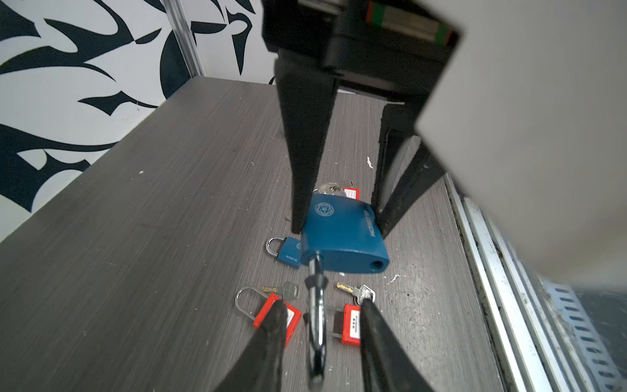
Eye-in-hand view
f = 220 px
Compute the position of the blue padlock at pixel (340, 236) relative to the camera in millimeters. Axis convention: x right, y down, z forward. Answer: 9, 22, 105
How many millimeters is the silver key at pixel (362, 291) from the camera along each axis? The axes are x right, y down, z forward; give signed x, y, z. Answer: 57, 135, 304
